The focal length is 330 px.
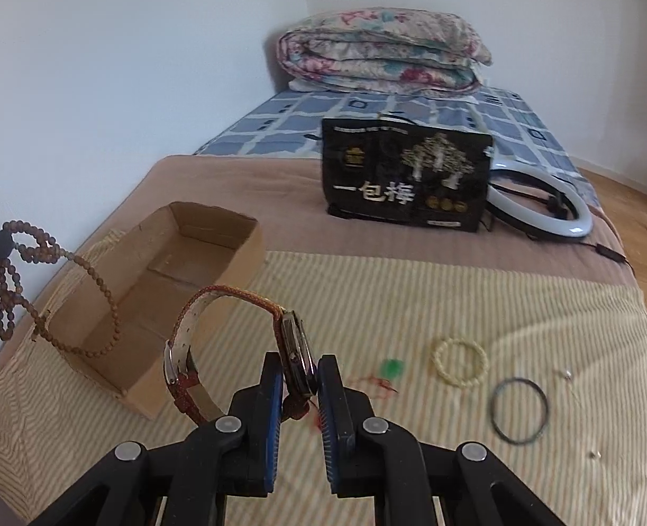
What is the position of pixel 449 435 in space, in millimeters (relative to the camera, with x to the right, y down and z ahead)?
(116, 152, 247)

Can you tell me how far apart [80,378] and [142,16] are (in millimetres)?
716

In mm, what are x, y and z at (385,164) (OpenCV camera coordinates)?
(85, -133, 423)

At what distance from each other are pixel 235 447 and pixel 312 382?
0.134ft

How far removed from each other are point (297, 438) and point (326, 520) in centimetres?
8.0

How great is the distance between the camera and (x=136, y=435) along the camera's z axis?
0.829ft

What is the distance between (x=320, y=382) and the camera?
0.335ft

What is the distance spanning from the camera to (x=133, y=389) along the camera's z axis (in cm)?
22.6

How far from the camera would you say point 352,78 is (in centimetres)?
101.6

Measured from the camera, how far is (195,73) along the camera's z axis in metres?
0.701

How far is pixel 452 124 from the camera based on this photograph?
0.814 metres

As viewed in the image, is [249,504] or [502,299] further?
[502,299]

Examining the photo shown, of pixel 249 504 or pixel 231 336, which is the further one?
pixel 231 336

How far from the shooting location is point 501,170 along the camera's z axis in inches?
21.99

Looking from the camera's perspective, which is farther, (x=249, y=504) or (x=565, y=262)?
(x=565, y=262)

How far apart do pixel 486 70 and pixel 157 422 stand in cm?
171.6

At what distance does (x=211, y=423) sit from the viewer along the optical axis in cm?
7.3

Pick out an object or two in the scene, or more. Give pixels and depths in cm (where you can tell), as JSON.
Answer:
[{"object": "box", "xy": [208, 232], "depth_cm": 43.5}, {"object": "wristwatch", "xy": [295, 354], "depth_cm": 10.8}, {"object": "folded floral quilt", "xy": [382, 52], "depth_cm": 93.2}, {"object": "black printed bag", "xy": [403, 174], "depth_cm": 42.4}, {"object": "cream bead bracelet", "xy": [460, 363]}, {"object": "white ring light", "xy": [541, 206]}]
